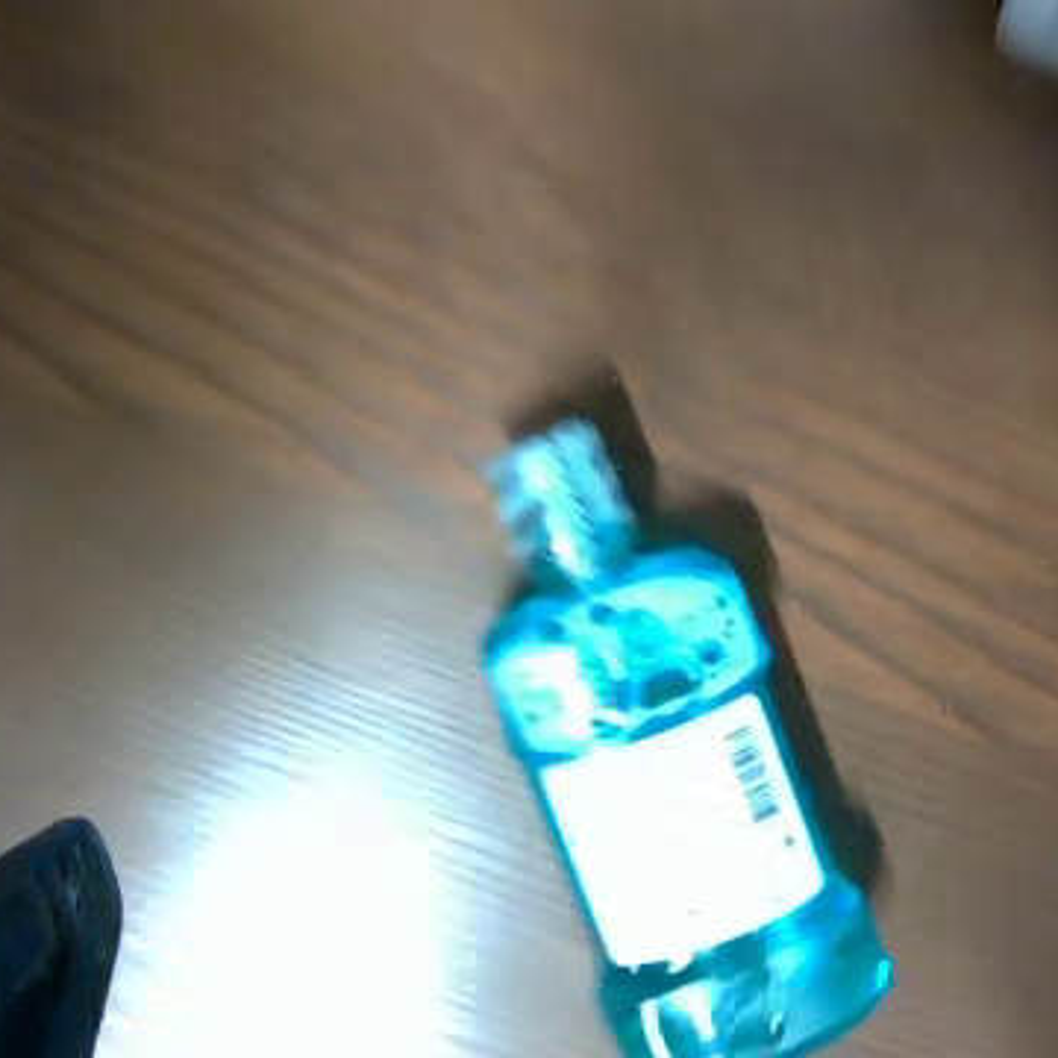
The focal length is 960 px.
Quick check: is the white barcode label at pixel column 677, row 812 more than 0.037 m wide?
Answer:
yes
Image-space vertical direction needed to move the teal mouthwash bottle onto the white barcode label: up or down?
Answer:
down
